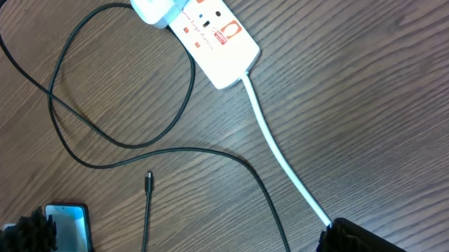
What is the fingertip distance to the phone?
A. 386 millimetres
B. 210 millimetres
A. 386 millimetres
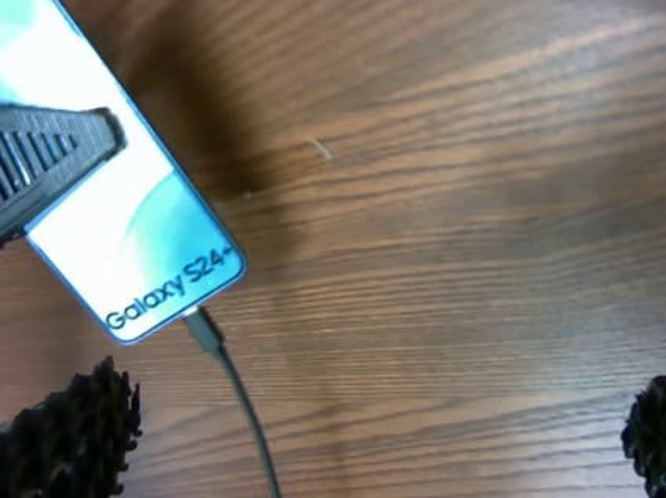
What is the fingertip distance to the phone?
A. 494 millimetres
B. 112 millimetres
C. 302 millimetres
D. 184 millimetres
D. 184 millimetres
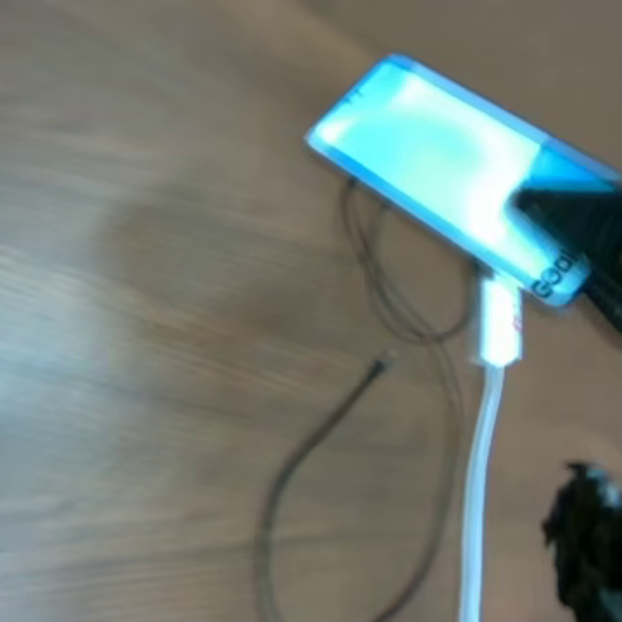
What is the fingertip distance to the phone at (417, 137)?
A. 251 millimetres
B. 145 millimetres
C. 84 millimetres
A. 251 millimetres
